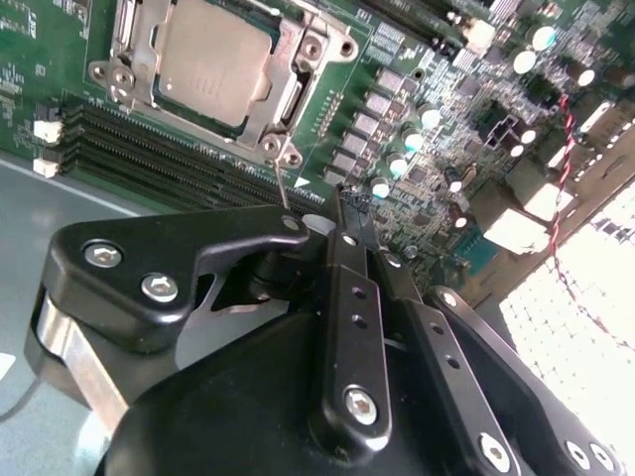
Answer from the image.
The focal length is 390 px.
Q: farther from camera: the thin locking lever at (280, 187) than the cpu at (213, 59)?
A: yes
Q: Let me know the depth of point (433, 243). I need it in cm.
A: around 21.7 cm
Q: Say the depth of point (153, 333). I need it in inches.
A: around 2.6 in
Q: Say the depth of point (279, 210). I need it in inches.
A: around 4.6 in
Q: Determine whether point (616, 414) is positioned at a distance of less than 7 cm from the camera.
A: no
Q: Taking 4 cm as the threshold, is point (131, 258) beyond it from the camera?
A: yes
